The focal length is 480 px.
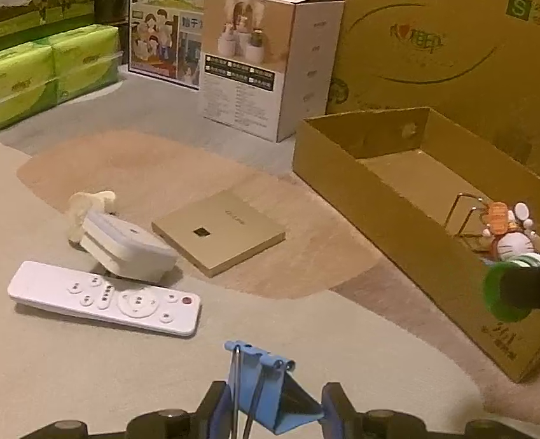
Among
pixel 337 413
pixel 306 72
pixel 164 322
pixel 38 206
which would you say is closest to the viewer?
pixel 337 413

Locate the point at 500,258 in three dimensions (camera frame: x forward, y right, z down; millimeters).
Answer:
(407, 215, 32)

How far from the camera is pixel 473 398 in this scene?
303 mm

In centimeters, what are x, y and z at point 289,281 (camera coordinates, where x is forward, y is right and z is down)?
(38.5, 1.6, 5.0)

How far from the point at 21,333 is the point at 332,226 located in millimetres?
297

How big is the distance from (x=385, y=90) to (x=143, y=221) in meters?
0.381

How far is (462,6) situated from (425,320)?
397 mm

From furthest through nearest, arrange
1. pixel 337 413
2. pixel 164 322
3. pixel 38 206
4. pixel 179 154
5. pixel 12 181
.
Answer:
pixel 179 154 → pixel 12 181 → pixel 38 206 → pixel 164 322 → pixel 337 413

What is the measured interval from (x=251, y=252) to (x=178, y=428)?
0.998 ft

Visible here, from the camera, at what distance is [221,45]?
1.883 ft

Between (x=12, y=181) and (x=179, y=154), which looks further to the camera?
(x=179, y=154)

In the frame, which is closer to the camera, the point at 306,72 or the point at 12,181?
the point at 12,181

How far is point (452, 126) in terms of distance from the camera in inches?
22.56

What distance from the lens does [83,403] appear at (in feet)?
0.878

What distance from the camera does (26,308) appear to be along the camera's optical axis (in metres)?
0.326

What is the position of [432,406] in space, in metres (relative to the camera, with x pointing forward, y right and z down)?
(0.295, 0.113, 0.127)

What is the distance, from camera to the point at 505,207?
1.349 ft

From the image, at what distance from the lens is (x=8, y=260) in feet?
1.206

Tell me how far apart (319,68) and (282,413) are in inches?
21.45

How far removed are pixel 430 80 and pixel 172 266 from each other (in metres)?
0.425

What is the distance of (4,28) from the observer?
0.566 m

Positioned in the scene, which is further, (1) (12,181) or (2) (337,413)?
(1) (12,181)

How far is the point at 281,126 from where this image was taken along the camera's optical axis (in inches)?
23.31
